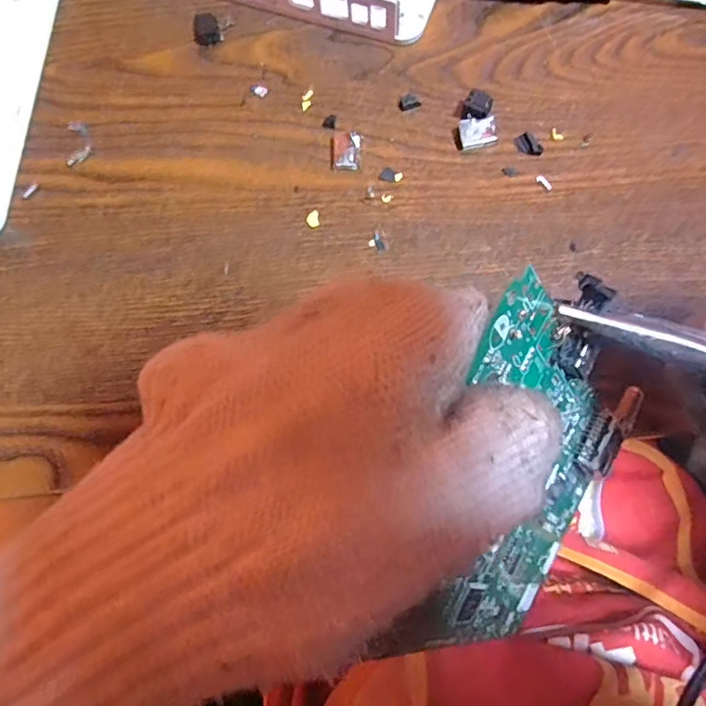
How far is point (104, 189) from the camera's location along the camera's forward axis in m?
0.292

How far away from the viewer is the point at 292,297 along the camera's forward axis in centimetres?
27.5

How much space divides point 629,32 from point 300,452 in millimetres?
332

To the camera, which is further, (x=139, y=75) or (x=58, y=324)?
(x=139, y=75)

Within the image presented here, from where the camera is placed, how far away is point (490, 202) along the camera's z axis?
0.926 ft

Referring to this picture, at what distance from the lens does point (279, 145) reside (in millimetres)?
294

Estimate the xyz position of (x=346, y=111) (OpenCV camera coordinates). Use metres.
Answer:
(-0.004, -0.135, 0.297)

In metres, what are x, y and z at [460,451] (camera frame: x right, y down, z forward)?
(0.020, 0.018, 0.097)

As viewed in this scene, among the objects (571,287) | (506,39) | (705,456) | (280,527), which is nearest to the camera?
(280,527)

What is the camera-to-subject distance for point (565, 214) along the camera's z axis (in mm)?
279

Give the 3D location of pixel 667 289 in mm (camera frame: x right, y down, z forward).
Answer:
(160, -32, 269)

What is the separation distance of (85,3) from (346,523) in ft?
1.206

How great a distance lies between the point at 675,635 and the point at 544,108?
0.313 metres

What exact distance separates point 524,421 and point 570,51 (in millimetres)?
281

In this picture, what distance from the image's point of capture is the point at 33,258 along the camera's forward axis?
0.930 feet

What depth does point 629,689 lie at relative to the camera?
246mm

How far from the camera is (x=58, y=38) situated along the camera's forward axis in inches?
12.31

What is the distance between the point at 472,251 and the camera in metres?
0.276

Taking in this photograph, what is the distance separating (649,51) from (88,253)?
12.98 inches

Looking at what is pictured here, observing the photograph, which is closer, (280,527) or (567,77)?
(280,527)

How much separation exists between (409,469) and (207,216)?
0.763 feet

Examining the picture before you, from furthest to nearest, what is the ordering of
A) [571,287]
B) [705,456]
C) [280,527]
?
[571,287] > [705,456] > [280,527]

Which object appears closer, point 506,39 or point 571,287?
point 571,287
